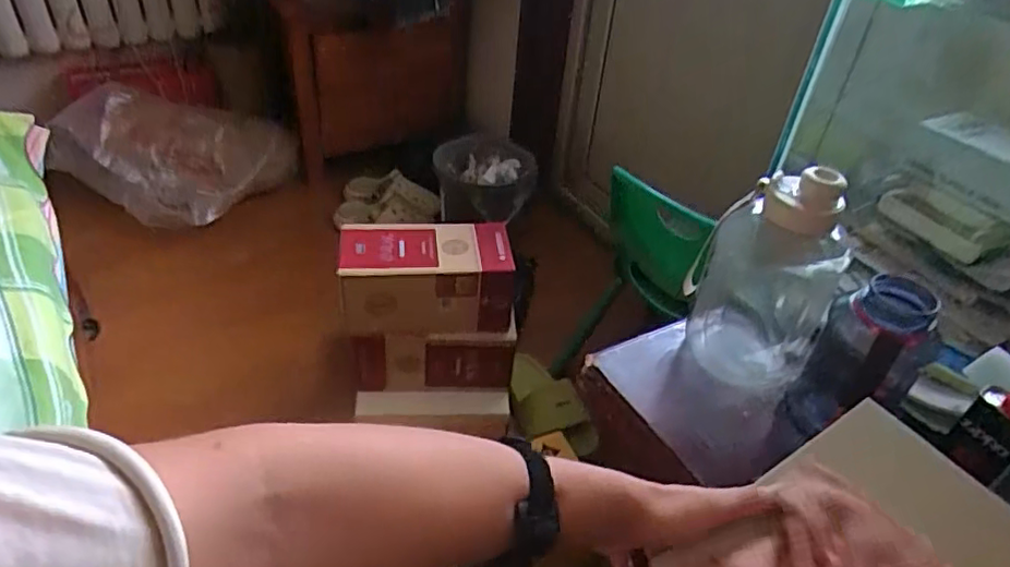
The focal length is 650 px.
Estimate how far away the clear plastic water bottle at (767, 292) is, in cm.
65.5
